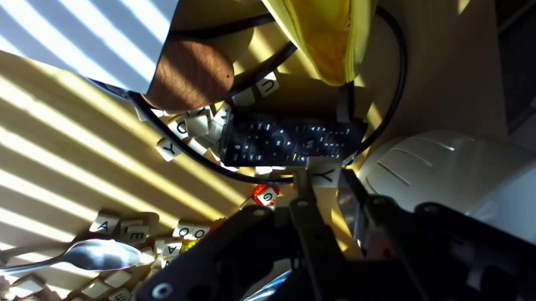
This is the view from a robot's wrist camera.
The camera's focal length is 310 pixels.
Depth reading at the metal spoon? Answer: Roughly 28.2 cm.
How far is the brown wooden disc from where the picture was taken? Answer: Roughly 22.4 cm.
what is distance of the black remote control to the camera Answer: Roughly 27.5 cm.
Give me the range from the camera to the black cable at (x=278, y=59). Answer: Roughly 27.0 cm.
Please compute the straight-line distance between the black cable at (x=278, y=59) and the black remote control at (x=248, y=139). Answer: Roughly 7.5 cm.
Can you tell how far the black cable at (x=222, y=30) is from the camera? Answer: Roughly 23.6 cm.
